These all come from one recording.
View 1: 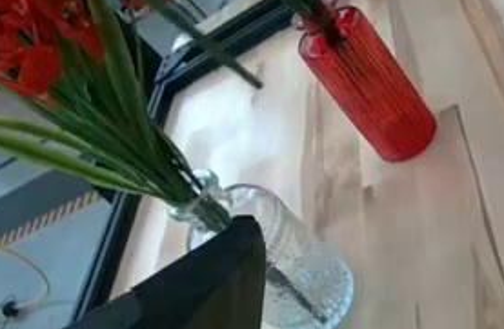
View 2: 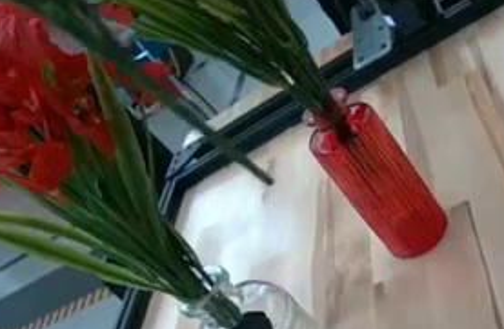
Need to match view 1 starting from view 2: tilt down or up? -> down
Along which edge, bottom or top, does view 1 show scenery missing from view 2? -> bottom
